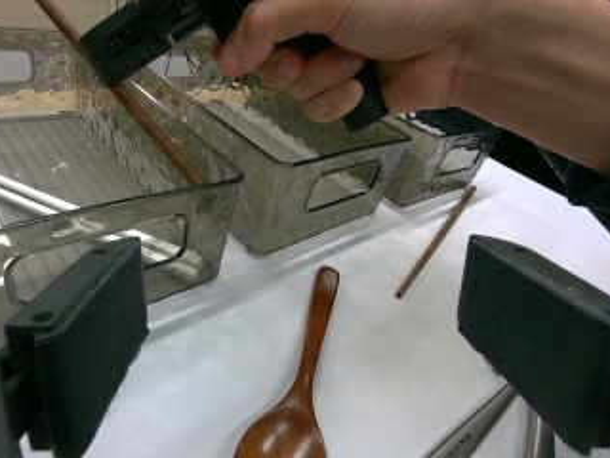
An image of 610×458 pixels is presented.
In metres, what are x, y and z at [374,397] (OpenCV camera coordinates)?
(0.037, 0.091, 0.226)

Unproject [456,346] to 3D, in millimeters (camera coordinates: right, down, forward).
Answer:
(98, 76, 277)

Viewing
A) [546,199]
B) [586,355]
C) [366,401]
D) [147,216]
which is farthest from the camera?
[546,199]

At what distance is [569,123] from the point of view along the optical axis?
17.3cm

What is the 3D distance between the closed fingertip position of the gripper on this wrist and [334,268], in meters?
0.196

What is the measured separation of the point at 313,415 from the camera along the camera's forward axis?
19.5cm

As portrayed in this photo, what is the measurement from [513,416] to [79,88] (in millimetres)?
419

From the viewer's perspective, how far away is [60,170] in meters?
0.304

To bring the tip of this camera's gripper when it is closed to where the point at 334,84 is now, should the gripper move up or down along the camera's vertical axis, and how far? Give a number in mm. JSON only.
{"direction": "up", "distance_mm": 75}

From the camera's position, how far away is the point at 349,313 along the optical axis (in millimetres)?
273

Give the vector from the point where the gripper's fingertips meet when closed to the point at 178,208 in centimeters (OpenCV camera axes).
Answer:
(-6.3, -1.7, 8.6)

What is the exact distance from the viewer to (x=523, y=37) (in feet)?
0.551

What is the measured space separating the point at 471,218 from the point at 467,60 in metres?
0.283

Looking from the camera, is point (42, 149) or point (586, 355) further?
point (42, 149)

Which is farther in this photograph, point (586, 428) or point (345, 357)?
point (345, 357)

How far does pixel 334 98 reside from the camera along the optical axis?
0.199 metres

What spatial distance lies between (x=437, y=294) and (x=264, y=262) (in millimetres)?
133

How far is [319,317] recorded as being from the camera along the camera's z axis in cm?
25.0

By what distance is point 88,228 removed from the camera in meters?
0.169

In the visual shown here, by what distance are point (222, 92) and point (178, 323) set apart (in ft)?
1.170

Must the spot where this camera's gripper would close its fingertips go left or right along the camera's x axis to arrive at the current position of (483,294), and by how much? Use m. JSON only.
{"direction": "right", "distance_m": 0.035}

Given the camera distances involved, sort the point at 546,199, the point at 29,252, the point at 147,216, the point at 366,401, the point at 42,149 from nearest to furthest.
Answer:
the point at 29,252, the point at 147,216, the point at 366,401, the point at 42,149, the point at 546,199

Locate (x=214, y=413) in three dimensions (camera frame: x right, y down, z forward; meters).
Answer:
(-0.043, 0.087, 0.191)

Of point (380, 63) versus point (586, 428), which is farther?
point (380, 63)

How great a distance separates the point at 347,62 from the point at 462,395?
19.4 cm

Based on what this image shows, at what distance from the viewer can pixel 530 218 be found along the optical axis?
0.478m

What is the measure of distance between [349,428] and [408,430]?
0.033 m
